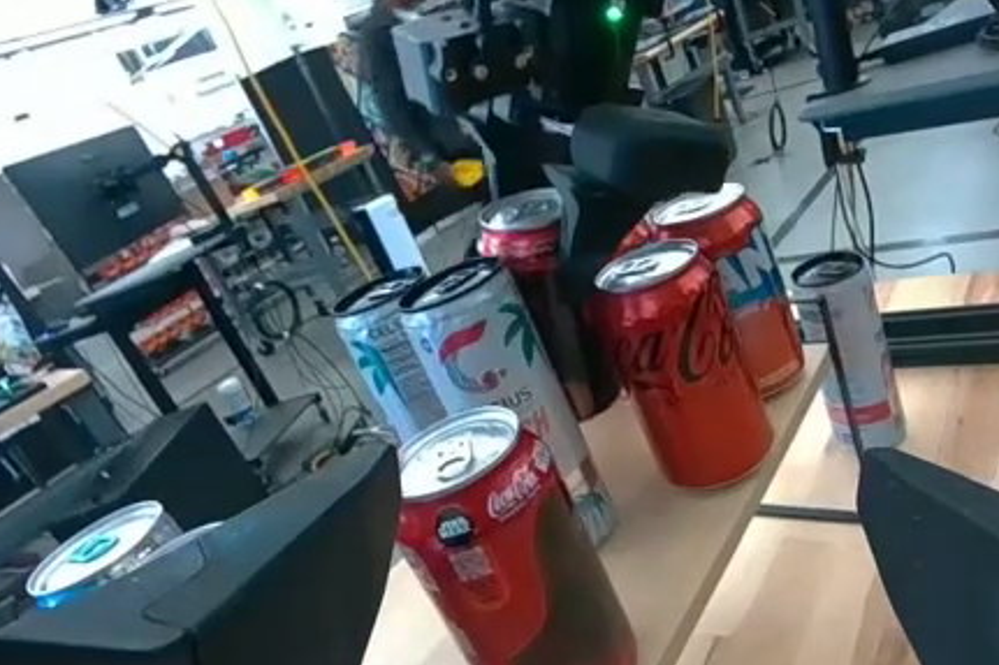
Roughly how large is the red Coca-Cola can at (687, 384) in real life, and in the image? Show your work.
Actual size ≈ 13.0 cm
Edges: (641, 248), (722, 484)
Apparent size = √((722 - 641)² + (484 - 248)²) = 250 px
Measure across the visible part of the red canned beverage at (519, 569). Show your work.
Actual size ≈ 5.7 cm
Edges: (439, 606), (585, 540)
Apparent size = √((585 - 439)² + (606 - 540)²) = 160 px
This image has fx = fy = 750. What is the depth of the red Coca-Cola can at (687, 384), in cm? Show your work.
Distance = focal length · actual size / apparent size = 750 · 13.0 / 250 = 39.0 cm
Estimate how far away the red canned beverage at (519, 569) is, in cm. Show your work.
Distance = focal length · actual size / apparent size = 750 · 5.7 / 160 = 26.7 cm
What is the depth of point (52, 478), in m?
2.568
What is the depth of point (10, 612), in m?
2.439
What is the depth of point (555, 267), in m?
0.373
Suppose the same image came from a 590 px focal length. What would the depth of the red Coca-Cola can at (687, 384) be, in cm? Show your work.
Distance = focal length · actual size / apparent size = 590 · 13.0 / 250 = 30.7 cm
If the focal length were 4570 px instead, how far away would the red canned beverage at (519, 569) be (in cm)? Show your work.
Distance = focal length · actual size / apparent size = 4570 · 5.7 / 160 = 162.8 cm
